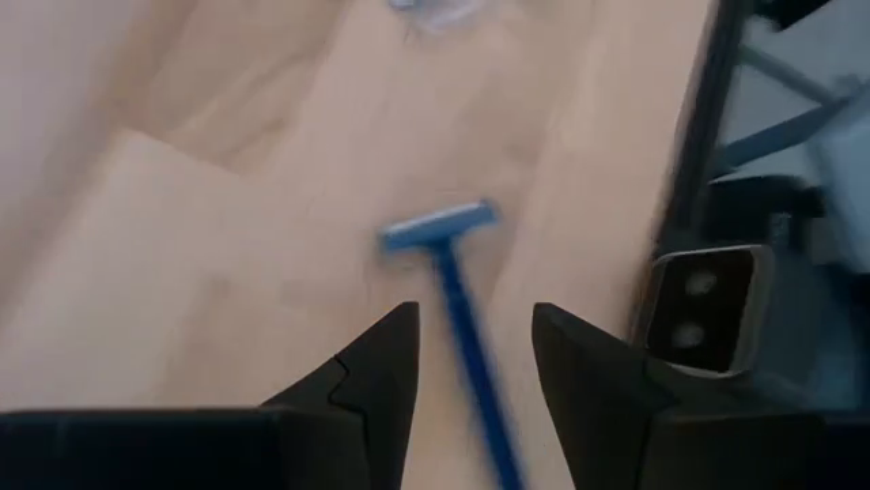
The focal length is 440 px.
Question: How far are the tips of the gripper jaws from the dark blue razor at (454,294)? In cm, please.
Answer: My estimate: 5.0 cm.

